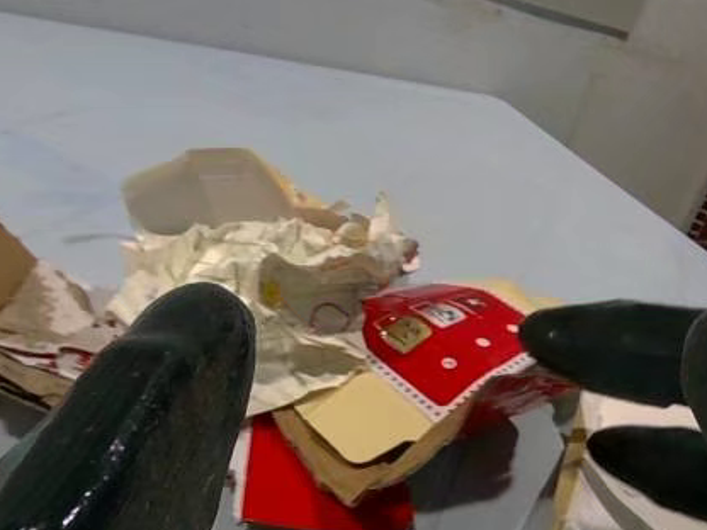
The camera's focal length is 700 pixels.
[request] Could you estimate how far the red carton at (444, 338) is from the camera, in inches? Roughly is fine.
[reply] Roughly 11 inches.
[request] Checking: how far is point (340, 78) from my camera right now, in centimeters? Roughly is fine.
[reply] Approximately 82 centimeters.
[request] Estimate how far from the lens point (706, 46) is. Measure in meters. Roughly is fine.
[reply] That's 0.93 meters.
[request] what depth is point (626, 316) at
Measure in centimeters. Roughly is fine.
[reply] It's roughly 18 centimeters from the lens.
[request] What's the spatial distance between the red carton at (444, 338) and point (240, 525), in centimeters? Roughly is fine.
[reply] Best guess: 11 centimeters.
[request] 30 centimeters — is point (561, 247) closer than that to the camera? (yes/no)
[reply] no
